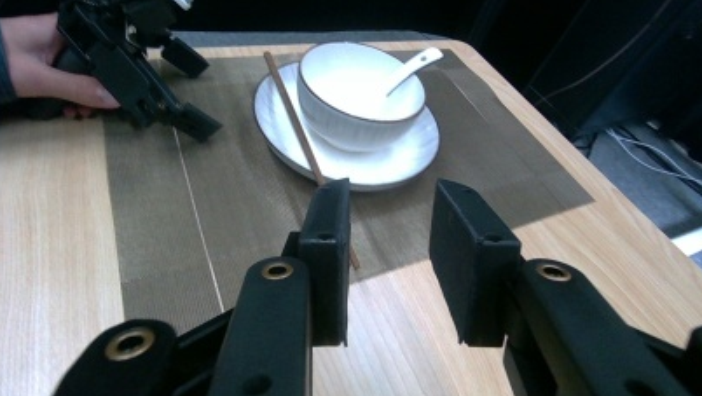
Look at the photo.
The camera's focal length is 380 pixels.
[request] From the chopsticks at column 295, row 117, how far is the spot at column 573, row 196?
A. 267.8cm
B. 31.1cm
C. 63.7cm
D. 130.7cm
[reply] B
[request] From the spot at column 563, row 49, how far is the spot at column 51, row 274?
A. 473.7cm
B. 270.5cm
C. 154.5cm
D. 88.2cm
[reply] C
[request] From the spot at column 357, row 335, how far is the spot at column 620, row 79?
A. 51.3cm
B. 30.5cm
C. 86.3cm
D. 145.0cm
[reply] D
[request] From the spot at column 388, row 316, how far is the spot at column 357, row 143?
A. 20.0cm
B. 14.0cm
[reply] B
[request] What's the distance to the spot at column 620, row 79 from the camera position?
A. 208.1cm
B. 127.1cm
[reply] B
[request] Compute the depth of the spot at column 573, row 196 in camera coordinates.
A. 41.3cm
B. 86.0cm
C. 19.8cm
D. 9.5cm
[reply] A
